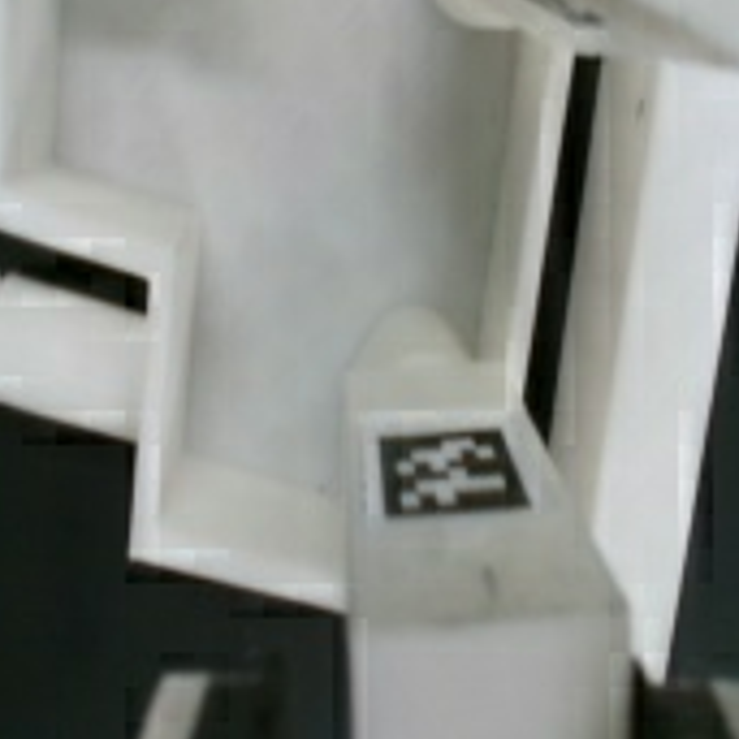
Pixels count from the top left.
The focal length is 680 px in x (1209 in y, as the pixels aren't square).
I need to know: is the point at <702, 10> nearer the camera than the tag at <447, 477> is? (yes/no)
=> Yes.
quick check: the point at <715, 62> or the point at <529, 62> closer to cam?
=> point at <715, 62>
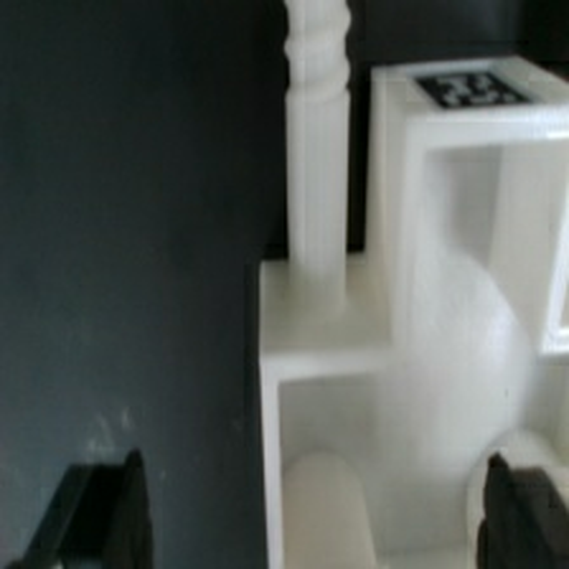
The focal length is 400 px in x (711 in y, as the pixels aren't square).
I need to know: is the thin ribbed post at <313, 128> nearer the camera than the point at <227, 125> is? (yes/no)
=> Yes.
